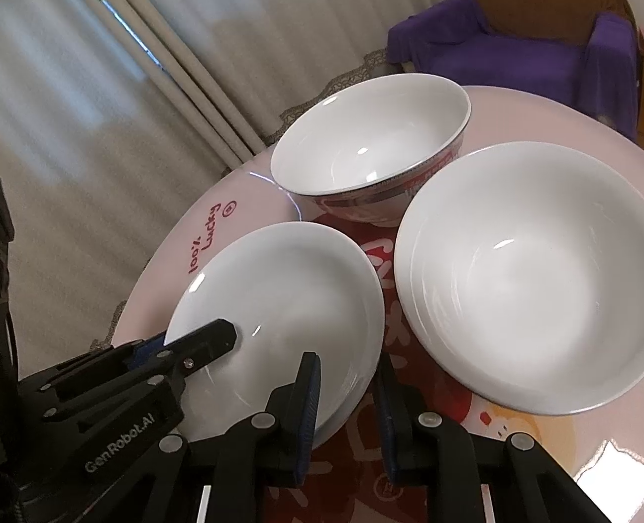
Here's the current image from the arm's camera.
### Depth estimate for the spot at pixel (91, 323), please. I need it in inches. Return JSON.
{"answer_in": 30.0}

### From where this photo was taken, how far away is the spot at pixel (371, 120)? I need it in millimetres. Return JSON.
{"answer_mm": 183}

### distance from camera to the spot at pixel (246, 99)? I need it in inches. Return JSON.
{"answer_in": 30.7}

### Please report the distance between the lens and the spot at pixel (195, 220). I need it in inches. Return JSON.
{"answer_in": 12.6}

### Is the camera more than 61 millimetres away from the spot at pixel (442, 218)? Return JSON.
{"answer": true}

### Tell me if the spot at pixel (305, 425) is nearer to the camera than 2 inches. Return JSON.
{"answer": false}

